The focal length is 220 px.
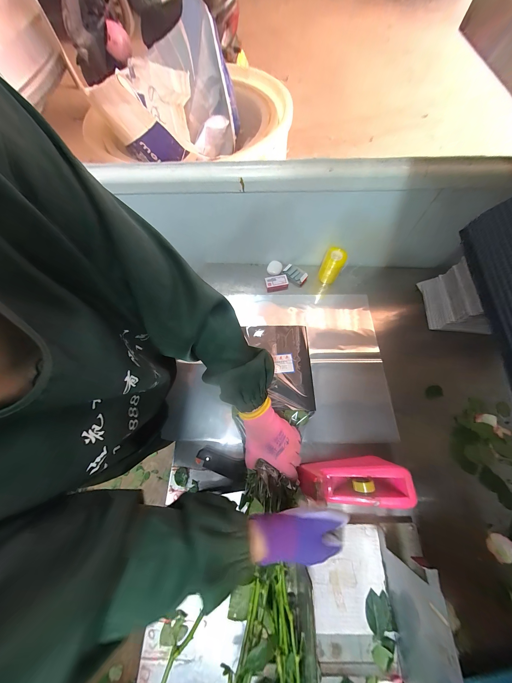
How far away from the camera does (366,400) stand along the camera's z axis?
57.4 centimetres

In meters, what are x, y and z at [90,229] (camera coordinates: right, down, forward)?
(-0.135, -0.091, 0.179)

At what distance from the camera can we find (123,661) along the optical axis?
86.5 cm

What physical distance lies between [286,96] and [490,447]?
1.179 meters

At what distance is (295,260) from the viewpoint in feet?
2.282

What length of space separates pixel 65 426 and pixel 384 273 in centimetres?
85.1

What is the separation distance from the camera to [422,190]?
504mm

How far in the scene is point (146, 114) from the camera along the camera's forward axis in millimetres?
549

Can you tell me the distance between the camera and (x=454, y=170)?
452mm

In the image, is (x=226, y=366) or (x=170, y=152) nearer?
(x=226, y=366)

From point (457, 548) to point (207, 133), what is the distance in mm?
1280

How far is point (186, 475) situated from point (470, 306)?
0.814m

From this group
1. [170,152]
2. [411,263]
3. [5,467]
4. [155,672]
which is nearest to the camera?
[5,467]

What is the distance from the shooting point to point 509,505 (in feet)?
1.555

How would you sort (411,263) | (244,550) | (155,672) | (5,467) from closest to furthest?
(5,467), (244,550), (155,672), (411,263)

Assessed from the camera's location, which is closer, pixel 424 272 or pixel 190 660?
pixel 190 660

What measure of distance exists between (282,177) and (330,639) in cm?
87.5

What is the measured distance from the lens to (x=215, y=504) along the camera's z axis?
29.7 centimetres

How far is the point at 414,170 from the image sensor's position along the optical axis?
46.1cm

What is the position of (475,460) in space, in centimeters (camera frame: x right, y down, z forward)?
(51.0, 27.7, 51.1)

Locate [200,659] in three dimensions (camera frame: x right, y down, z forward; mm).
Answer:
(-100, 569, 394)

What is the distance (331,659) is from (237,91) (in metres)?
1.507

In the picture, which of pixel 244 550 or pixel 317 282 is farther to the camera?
pixel 317 282
